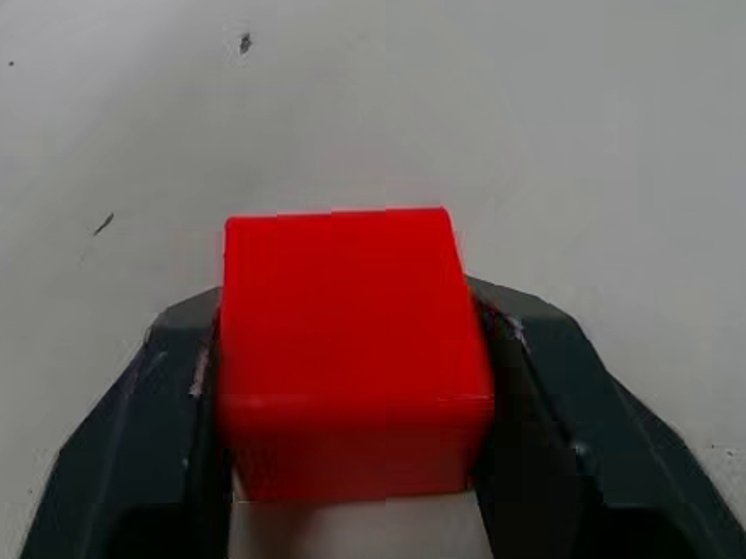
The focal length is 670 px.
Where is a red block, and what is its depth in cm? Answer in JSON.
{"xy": [354, 398], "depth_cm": 7.2}
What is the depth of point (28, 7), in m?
0.203
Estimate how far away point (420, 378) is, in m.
0.073
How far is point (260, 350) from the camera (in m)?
0.077
